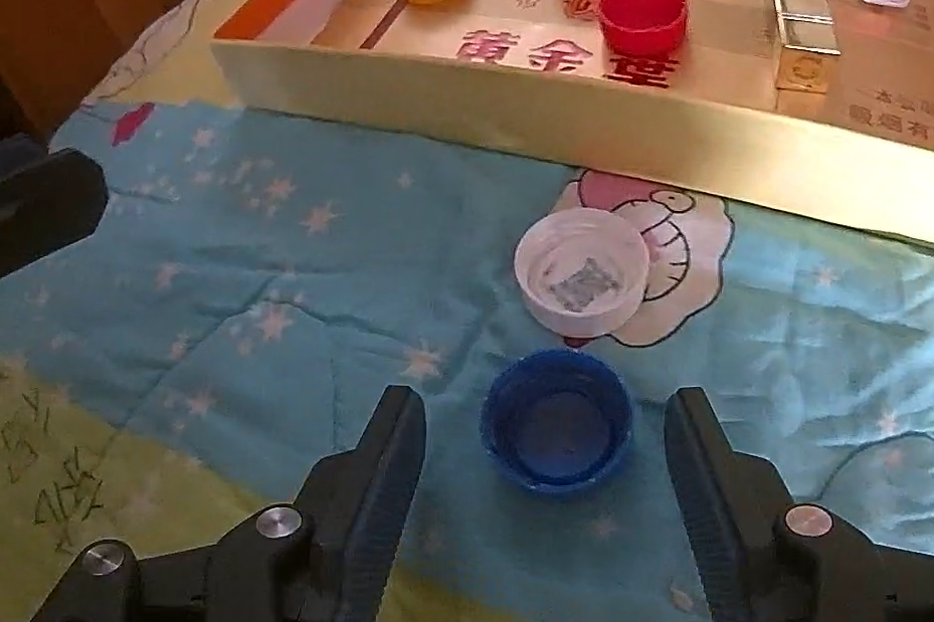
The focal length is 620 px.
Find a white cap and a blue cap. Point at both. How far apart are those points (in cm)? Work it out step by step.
White cap: pixel (582, 277), depth ~ 14.3 cm
Blue cap: pixel (557, 433), depth ~ 12.7 cm
Difference across the image ~ 3.3 cm
Depth difference = 14.3 - 12.7 = 1.6 cm
Straight-line distance = sqrt(difference across the image**2 + depth difference**2) = sqrt(3.3**2 + 1.6**2) = 3.7 cm
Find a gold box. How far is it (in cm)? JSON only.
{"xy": [803, 26], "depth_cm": 17.2}
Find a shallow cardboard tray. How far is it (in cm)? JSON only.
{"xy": [723, 142], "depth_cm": 14.3}
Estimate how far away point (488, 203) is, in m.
0.17
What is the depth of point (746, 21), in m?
0.20
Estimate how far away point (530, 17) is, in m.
0.21
